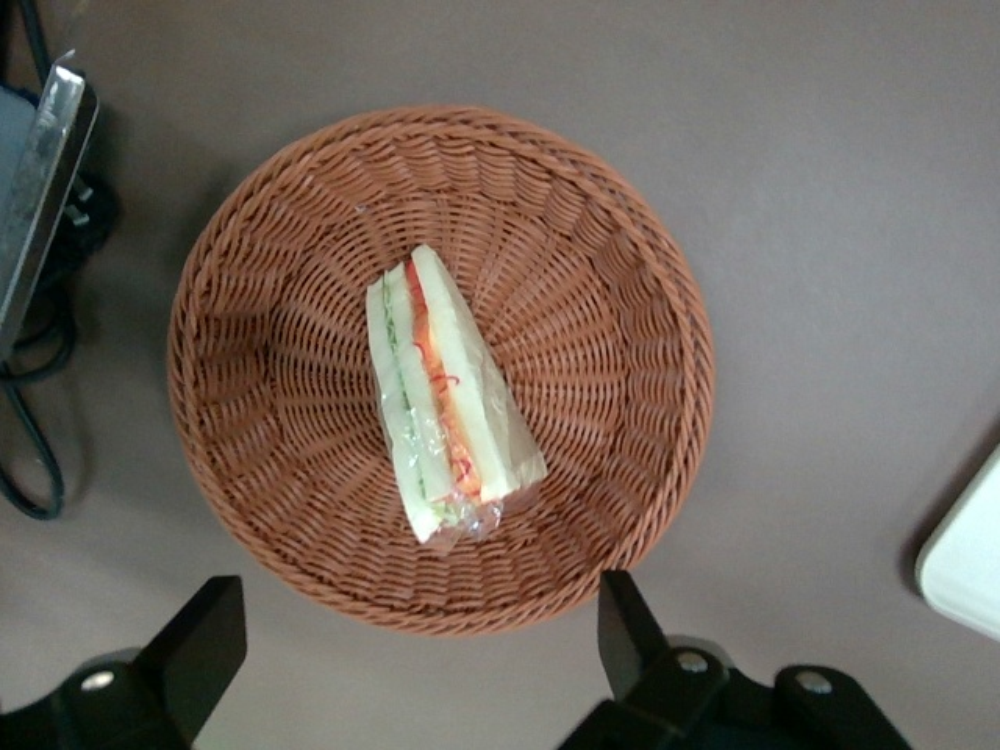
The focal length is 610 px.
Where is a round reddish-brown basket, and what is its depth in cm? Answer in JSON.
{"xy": [574, 280], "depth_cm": 34.4}
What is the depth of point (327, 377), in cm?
36.3
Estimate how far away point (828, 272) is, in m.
0.353
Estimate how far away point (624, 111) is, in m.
0.336
